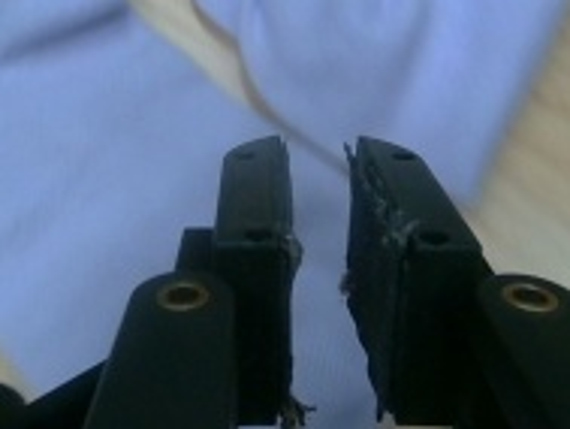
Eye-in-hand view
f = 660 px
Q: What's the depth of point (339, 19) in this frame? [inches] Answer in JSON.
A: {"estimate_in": 6.3}
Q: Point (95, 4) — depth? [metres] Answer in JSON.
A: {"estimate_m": 0.165}
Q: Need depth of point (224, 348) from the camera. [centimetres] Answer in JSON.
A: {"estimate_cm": 6.2}
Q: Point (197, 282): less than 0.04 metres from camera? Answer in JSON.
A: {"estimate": false}
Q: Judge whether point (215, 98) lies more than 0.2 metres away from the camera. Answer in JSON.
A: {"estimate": false}
